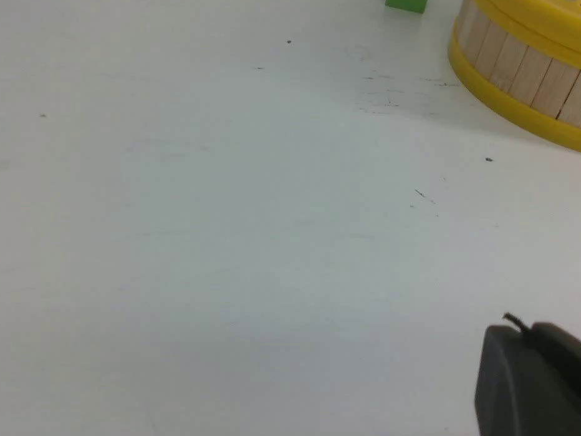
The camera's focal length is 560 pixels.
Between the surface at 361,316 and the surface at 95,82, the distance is 246mm.
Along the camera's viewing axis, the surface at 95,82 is 387mm out.
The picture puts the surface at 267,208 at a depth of 318mm.
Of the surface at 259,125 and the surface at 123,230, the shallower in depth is the surface at 123,230.
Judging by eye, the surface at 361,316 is 271mm from the camera.
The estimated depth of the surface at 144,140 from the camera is 348mm.
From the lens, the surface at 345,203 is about 328mm away.
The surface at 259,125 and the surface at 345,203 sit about 88mm from each other.
